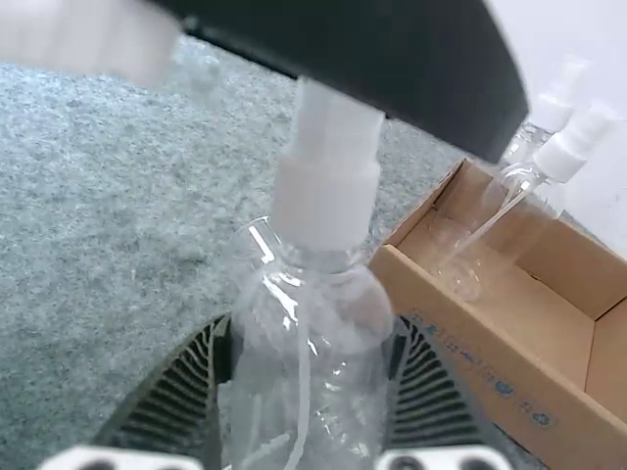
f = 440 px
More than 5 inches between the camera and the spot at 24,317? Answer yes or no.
Yes.
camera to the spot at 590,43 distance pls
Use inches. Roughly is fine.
17 inches.
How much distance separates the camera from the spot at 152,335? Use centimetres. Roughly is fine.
21 centimetres.
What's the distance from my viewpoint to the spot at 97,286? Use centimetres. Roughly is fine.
22 centimetres.
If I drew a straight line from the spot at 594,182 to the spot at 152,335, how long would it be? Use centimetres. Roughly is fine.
44 centimetres.
